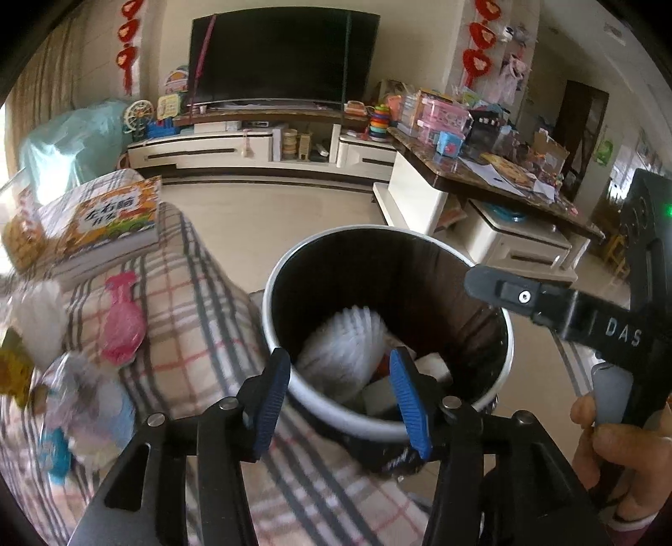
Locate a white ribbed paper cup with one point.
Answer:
[345,349]

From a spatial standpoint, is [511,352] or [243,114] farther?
[243,114]

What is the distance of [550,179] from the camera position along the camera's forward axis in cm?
109.1

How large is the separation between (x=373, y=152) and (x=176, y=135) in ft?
4.290

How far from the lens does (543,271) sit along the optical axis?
3.419ft

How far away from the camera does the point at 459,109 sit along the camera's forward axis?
0.785 metres

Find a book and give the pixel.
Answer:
(105, 219)

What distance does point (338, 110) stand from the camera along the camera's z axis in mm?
1336

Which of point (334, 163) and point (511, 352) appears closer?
point (511, 352)

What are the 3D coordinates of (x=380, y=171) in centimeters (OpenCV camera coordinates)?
(24.7, -71.9, 147.0)

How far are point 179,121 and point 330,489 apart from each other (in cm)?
190.9

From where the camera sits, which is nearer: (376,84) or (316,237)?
(316,237)

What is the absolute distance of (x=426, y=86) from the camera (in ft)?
4.348

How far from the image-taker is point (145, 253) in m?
0.218

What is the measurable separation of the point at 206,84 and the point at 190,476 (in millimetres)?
1891

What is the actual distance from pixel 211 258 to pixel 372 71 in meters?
1.775

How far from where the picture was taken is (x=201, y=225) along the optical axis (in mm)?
1128

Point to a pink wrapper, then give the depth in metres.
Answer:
[122, 324], 0.144 metres

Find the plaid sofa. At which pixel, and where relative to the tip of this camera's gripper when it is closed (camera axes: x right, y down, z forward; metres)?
[202,319], offset (-0.102, -0.012, 0.042)

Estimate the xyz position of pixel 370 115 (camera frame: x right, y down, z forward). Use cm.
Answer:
(18.5, -105.1, 131.2)

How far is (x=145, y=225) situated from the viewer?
226 millimetres

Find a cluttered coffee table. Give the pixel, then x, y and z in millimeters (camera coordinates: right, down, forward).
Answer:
[483, 181], at (487, -364, 729)

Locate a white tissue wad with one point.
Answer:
[38,319]
